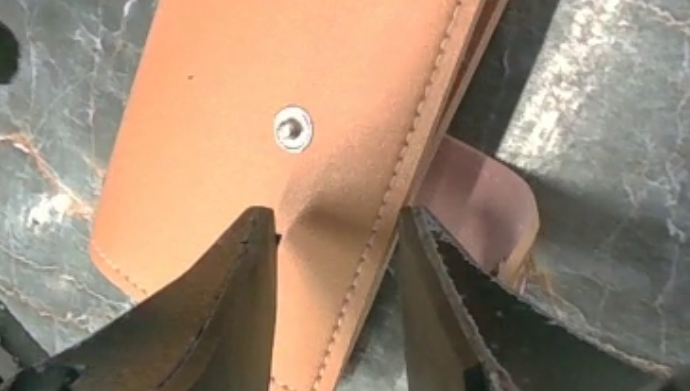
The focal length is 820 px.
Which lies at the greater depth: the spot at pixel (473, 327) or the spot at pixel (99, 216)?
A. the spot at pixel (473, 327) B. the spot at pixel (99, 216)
B
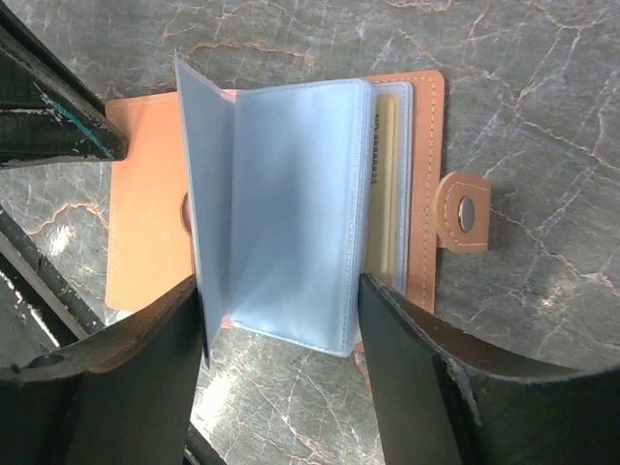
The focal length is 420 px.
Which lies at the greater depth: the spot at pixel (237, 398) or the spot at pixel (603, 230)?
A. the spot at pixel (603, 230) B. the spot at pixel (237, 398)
B
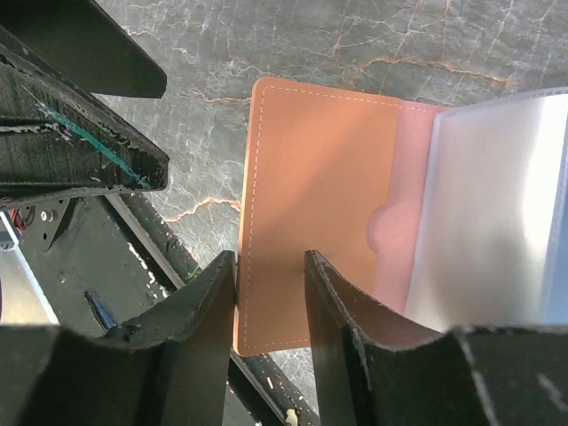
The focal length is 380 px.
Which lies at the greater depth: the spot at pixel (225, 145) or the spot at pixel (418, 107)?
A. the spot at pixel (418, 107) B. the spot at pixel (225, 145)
B
